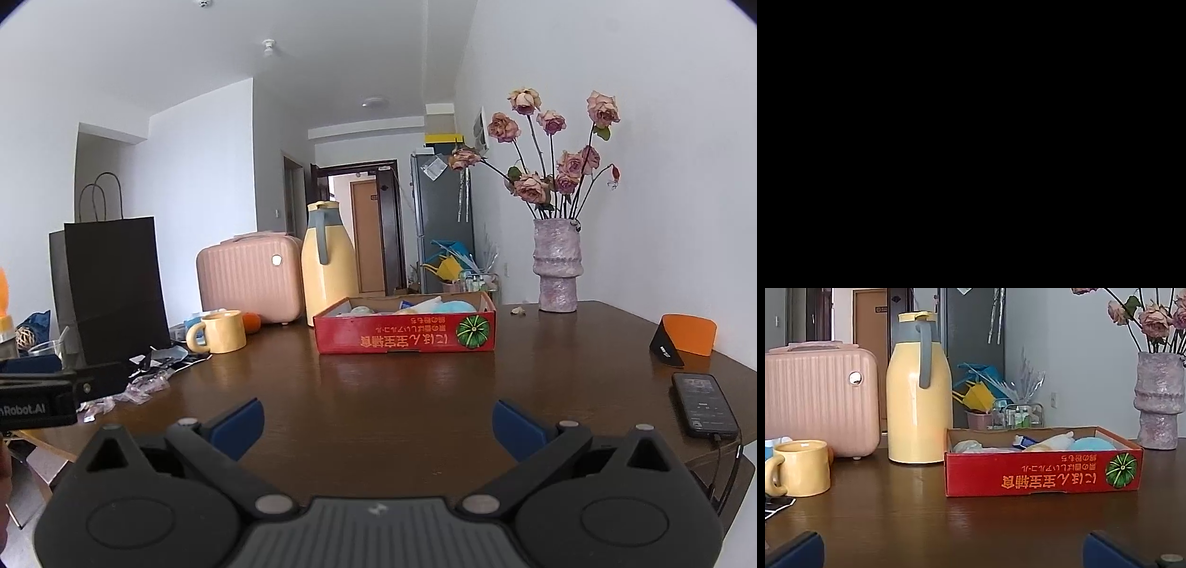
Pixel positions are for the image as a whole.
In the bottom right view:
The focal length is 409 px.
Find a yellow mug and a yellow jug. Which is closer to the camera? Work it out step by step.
Yellow mug: pixel (799, 469), depth ≈ 62.2 cm
Yellow jug: pixel (911, 407), depth ≈ 81.4 cm
Depths: 62.2 < 81.4
Closer to the camera: yellow mug
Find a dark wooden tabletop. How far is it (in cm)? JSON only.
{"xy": [958, 533], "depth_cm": 50.0}
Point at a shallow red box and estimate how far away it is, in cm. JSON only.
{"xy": [1042, 474], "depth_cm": 62.5}
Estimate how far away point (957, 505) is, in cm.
59.9
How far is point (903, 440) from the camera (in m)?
0.83
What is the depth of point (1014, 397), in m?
2.79
